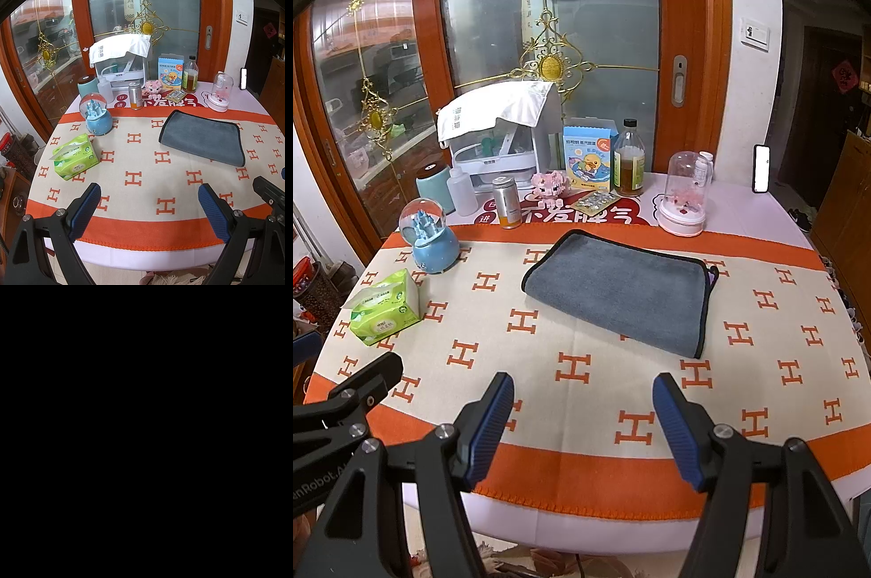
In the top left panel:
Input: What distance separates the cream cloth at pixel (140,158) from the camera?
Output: About 40.8 cm from the camera.
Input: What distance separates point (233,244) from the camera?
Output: About 4.2 cm from the camera.
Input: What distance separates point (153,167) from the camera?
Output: About 38.4 cm from the camera.
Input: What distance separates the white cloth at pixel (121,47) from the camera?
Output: About 48.6 cm from the camera.
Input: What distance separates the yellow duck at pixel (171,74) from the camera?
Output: About 60.2 cm from the camera.
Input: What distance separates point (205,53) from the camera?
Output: About 61.2 cm from the camera.
